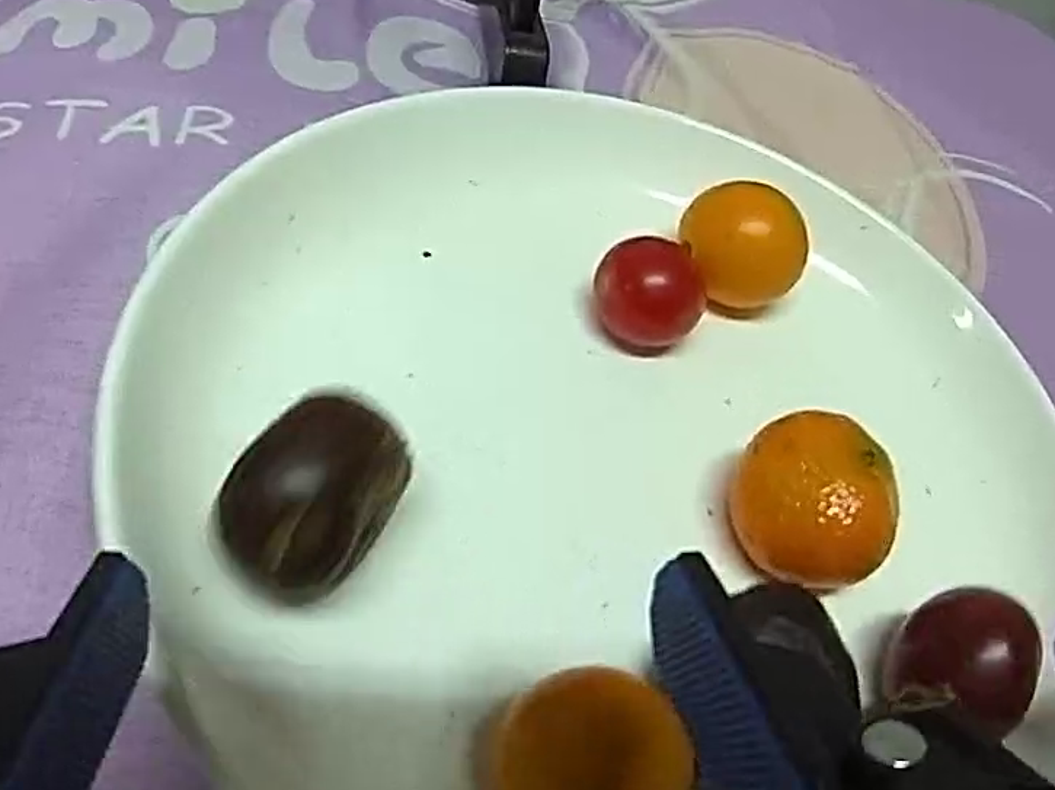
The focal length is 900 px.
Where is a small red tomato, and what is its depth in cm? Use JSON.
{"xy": [648, 293], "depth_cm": 22.7}
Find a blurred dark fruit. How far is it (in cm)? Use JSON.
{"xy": [313, 496], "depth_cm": 15.7}
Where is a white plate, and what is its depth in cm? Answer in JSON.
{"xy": [427, 282], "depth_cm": 24.6}
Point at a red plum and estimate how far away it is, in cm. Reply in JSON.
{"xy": [968, 664], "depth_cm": 14.9}
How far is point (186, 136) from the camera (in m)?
0.266
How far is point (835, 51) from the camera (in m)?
0.370
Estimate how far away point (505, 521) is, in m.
0.200
